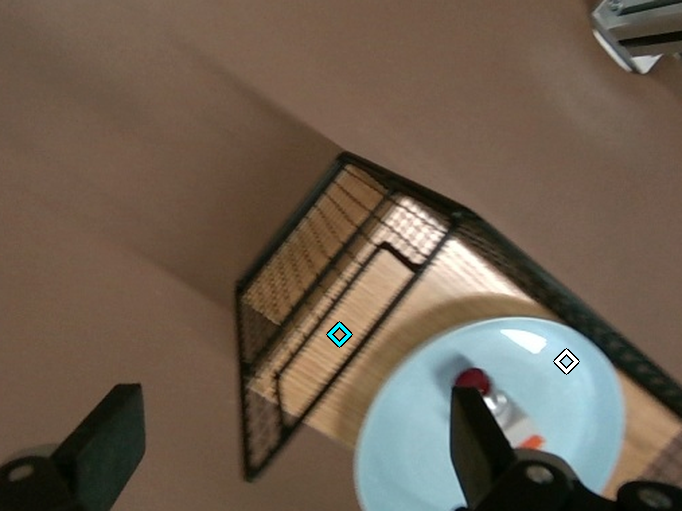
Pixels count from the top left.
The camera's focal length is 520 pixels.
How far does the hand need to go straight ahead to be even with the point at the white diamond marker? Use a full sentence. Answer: The remaining forward travel before the fingers are even with the point at the white diamond marker is 0.175 metres.
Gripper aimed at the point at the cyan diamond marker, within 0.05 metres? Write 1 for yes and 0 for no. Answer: 1
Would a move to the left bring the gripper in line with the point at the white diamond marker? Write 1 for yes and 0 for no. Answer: 0
